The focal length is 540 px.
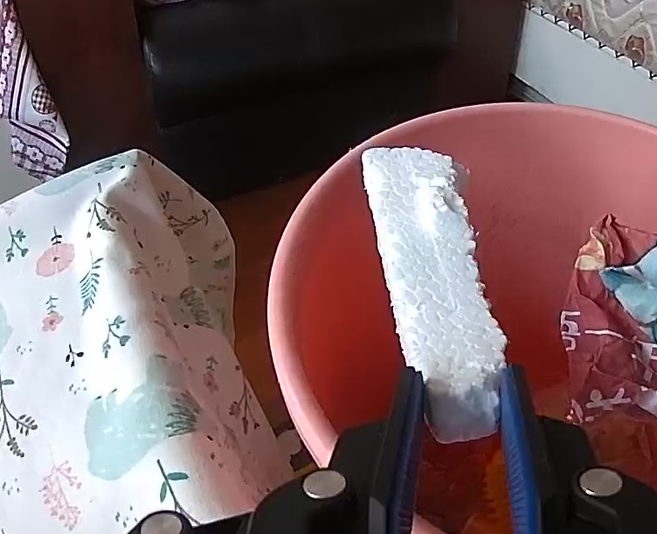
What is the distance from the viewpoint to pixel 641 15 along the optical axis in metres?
0.70

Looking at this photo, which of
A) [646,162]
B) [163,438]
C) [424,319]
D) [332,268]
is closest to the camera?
[424,319]

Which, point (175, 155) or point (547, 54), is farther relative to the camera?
point (547, 54)

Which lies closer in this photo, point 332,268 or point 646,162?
point 332,268

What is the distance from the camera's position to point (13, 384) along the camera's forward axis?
0.648 feet

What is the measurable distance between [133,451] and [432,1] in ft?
3.01

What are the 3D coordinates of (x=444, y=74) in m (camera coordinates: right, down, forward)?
(0.215, -0.377, 0.991)

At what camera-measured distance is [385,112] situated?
1.00 m

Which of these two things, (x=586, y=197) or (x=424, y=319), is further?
(x=586, y=197)

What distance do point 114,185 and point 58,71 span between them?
60.3 cm

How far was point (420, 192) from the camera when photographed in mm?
165

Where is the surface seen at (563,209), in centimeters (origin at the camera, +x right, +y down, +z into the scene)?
(12.1, -3.0, 25.8)

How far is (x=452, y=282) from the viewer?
0.15m

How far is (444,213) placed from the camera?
0.16m

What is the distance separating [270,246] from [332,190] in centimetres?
72.7

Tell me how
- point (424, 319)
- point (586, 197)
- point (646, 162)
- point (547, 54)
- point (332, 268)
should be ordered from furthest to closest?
point (547, 54) → point (586, 197) → point (646, 162) → point (332, 268) → point (424, 319)

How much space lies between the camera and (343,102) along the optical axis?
3.104 ft

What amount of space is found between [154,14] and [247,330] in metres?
0.52

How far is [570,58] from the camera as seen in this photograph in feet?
2.99

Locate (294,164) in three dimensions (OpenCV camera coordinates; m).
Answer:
(-0.066, -0.187, 0.992)

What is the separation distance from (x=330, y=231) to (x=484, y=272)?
116 mm

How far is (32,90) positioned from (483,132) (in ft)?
2.39

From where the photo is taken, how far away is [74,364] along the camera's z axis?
202mm
